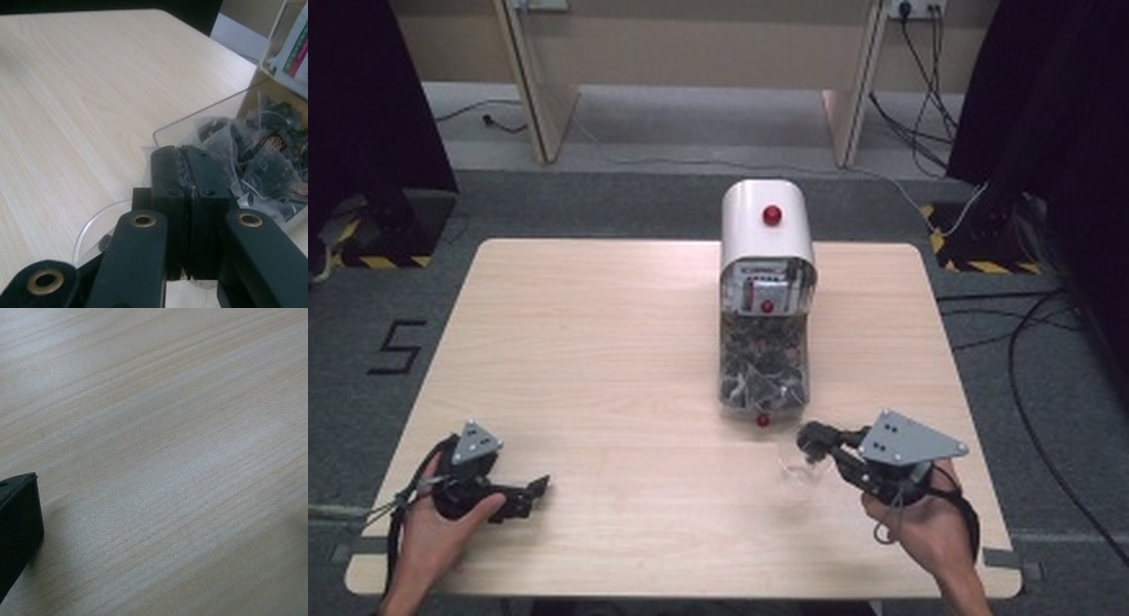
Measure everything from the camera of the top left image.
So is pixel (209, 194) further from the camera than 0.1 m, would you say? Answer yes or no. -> No
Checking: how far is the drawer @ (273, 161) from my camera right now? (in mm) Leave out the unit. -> 271
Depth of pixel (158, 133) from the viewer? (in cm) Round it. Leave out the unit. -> 26
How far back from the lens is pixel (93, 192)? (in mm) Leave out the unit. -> 277
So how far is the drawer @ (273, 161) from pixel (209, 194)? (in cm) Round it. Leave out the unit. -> 21
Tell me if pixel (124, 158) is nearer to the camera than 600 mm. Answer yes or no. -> Yes
